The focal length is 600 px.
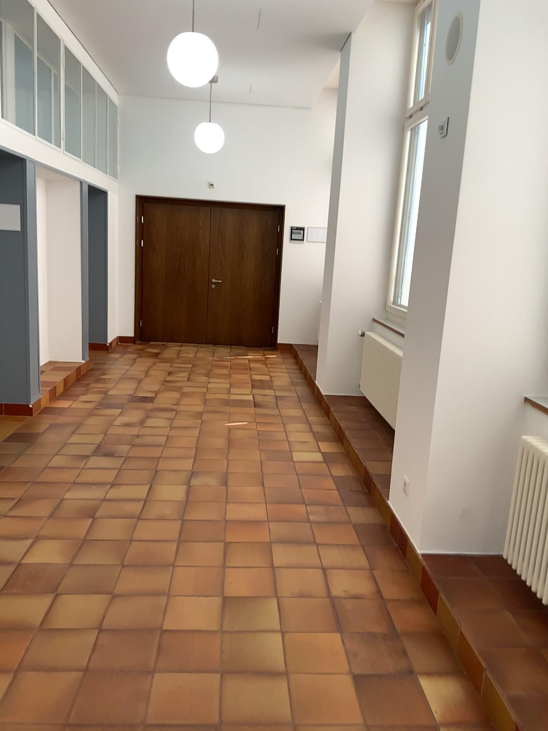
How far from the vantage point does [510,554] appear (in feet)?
9.20

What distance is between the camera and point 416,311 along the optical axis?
10.7 ft

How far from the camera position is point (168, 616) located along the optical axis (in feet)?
8.44

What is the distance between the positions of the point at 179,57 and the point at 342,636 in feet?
12.9

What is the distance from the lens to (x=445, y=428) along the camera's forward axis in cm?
296

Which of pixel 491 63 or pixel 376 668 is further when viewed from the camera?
pixel 491 63

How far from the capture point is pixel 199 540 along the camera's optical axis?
3.25 meters

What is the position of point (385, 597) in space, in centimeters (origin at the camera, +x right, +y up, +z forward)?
(52, -111, 282)

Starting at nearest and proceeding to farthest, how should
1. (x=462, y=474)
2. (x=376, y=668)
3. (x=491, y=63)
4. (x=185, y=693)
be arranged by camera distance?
(x=185, y=693) → (x=376, y=668) → (x=491, y=63) → (x=462, y=474)

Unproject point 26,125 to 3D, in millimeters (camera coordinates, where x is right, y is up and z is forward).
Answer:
(-1938, 1816, 4738)

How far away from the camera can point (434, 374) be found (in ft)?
9.61

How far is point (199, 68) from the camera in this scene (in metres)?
4.45

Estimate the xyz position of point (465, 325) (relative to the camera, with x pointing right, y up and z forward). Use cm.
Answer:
(91, 15, 287)

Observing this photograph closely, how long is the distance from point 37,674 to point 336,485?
2314 millimetres

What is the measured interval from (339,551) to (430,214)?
5.95 feet

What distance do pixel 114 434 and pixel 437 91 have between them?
3.39 metres

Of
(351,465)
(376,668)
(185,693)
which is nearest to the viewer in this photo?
(185,693)

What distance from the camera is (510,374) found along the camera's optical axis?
9.64 feet

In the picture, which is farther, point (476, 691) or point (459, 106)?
point (459, 106)

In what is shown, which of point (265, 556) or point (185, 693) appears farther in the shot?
point (265, 556)

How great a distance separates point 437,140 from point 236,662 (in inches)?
97.0

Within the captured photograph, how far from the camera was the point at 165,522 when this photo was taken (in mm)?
3420

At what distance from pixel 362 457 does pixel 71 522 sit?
2.18 meters
